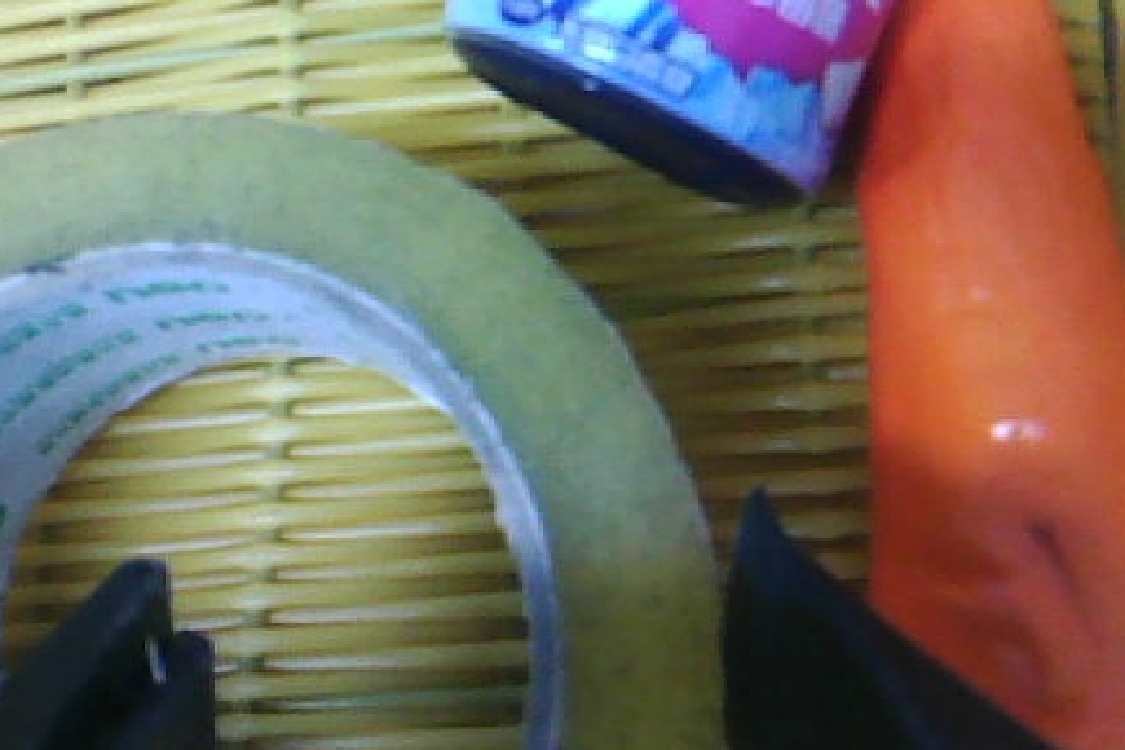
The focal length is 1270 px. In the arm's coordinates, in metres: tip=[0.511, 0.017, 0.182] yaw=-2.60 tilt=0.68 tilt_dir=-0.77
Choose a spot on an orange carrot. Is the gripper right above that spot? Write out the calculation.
Orange carrot: pixel (1028, 552)
Going straight down, the gripper lands at: (546, 654)
Offset right in the picture: about 0.053 m
Offset up in the picture: about 0.008 m
Picture right, in the arm's axes = (cos(yaw), sin(yaw)) = (cos(-2.60), sin(-2.60)) = (-0.857, -0.516)
Picture up, in the arm's axes = (-sin(yaw), cos(yaw)) = (0.516, -0.857)
Move = offset right * picture right + offset up * picture up = 0.053 * (-0.857, -0.516) + 0.008 * (0.516, -0.857) = (-0.041, -0.034) m
Target = tip + move = (0.511, 0.017) + (-0.041, -0.034) = (0.470, -0.017) m
Distance to move = sqrt((-0.041)^2 + (-0.034)^2) = 0.053 m
Lined up (within 0.02 m)? 0.053 >= 0.02, so no
